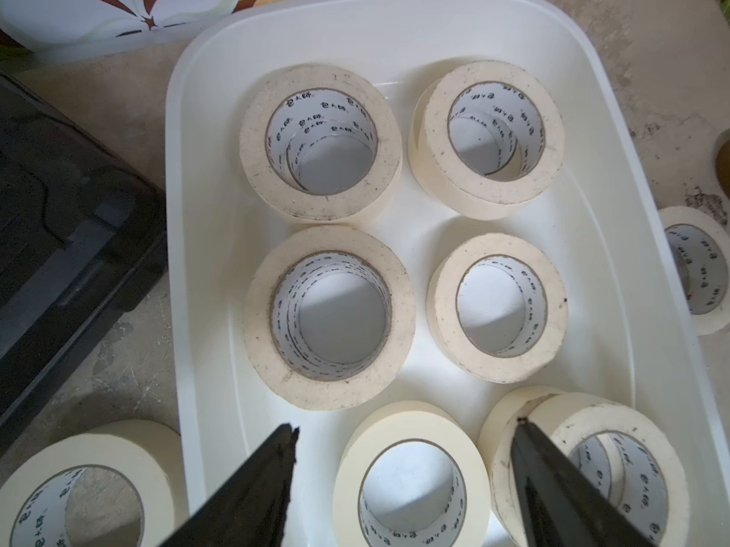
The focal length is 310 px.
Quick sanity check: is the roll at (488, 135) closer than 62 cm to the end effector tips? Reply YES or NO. YES
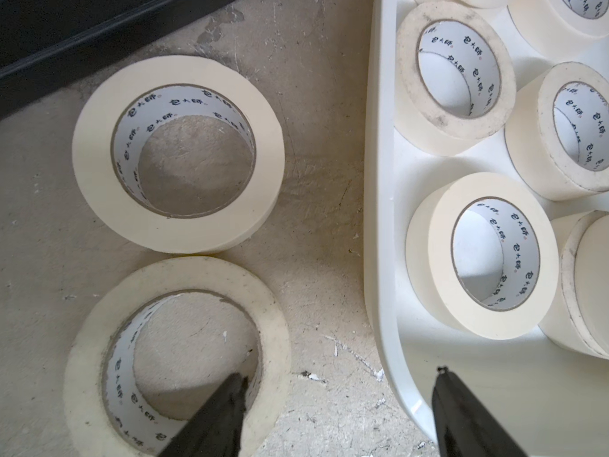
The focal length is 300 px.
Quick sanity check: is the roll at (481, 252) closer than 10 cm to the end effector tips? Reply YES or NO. NO
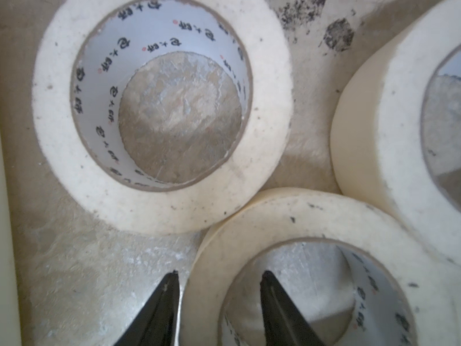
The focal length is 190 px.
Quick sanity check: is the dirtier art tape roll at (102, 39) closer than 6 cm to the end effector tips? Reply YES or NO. NO
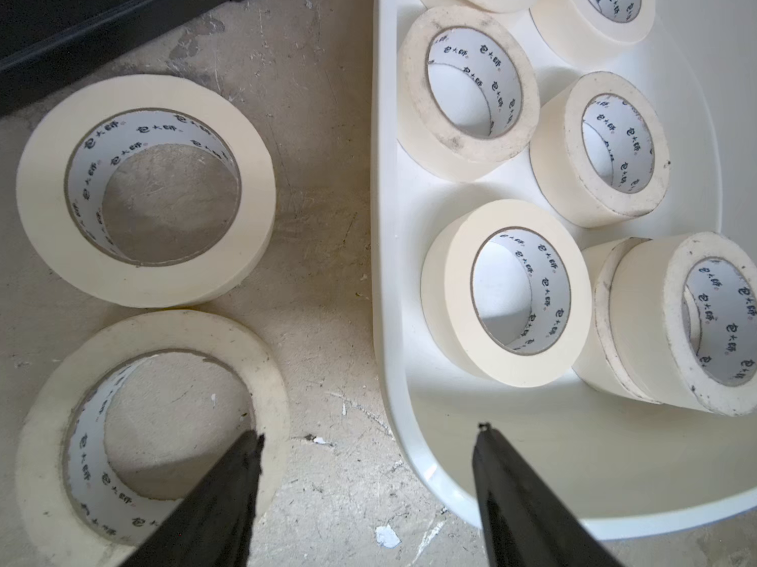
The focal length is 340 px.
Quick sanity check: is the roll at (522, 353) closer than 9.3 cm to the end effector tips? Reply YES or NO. NO
